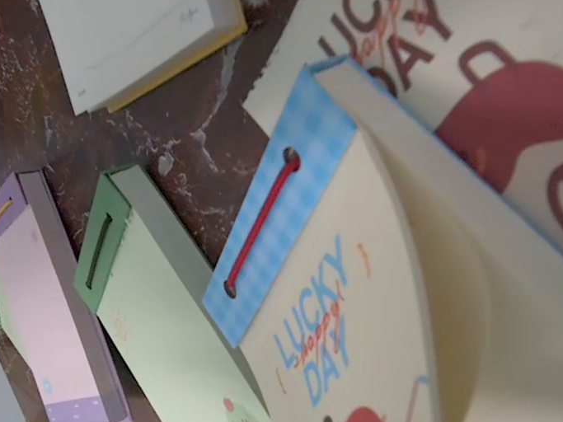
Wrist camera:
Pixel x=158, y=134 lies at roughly 212 mm from the camera.
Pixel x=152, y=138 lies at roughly 216 mm from the camera.
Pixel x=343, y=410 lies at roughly 123 mm from the camera.
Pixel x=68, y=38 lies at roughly 204 mm from the camera.
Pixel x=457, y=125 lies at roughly 130 mm from the camera.
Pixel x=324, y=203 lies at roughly 138 mm from the camera.
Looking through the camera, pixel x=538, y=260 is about 117 mm away.
